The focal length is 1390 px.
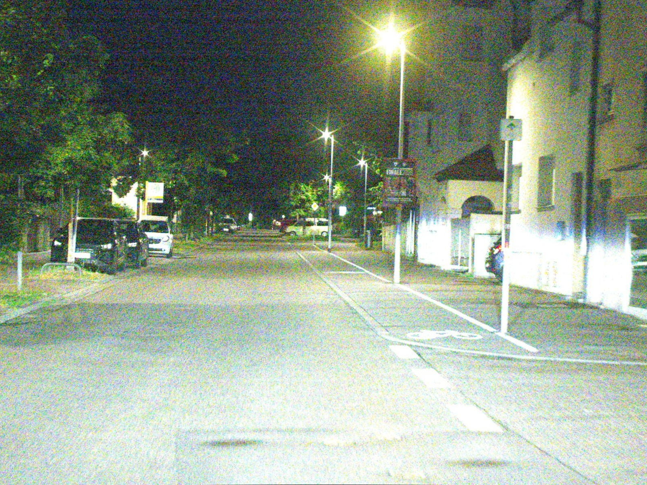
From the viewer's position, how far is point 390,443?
9.81 metres

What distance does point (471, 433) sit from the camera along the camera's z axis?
10232 millimetres

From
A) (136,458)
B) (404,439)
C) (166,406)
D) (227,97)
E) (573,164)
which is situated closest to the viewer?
(136,458)

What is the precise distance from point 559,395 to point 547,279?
18.6 meters

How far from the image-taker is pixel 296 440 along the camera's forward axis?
9799mm

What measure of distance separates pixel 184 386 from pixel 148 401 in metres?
1.05

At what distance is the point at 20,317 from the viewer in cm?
2085

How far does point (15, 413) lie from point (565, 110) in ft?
65.2

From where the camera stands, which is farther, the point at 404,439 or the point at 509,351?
the point at 509,351

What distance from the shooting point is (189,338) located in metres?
17.9

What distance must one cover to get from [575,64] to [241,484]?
21.4 metres

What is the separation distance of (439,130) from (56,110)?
2712cm

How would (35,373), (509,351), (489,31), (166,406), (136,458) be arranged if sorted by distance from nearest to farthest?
(136,458)
(166,406)
(35,373)
(509,351)
(489,31)

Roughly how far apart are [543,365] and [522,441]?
17.7ft

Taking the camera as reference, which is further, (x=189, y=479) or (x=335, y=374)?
(x=335, y=374)

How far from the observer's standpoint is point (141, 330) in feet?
63.3

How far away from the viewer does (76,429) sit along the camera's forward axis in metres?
10.1

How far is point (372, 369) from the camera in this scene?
14.4 meters

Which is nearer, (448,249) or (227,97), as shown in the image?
(448,249)

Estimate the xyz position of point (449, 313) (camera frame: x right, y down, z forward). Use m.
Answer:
(2.05, 1.14, 22.43)

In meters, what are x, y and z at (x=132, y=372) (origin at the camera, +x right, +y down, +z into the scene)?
(-1.93, 1.31, 14.00)

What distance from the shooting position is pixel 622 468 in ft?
28.9

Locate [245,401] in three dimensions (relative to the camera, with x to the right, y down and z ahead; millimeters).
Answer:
(-668, 1354, 11895)
